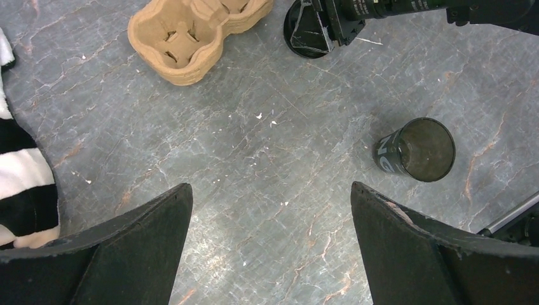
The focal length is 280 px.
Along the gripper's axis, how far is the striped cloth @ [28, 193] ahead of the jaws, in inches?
4.0in
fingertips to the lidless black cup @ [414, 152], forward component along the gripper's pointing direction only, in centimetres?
19.6cm
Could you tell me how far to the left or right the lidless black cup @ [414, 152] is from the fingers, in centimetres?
22.8cm to the right
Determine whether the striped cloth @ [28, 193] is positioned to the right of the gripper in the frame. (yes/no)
No
